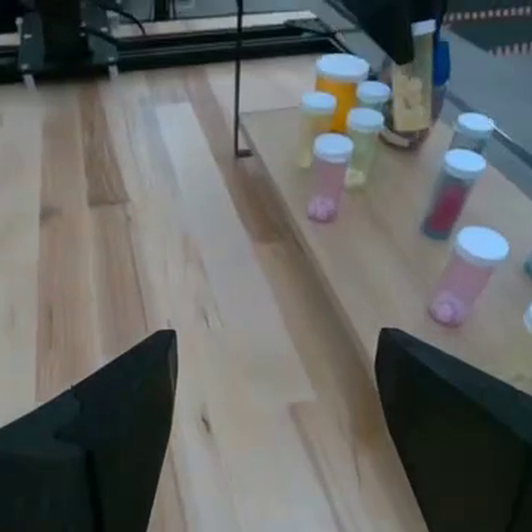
How far should you strafe to line up with the pink bottle near (482, 249)?
=> To line the gripper up with the pink bottle near (482, 249), it needs to move 12.2 cm right.
Tell me whether the jaws would still fall short of the pink bottle near (482, 249) once pushed 30 cm along their axis. Answer yes or no.
=> no
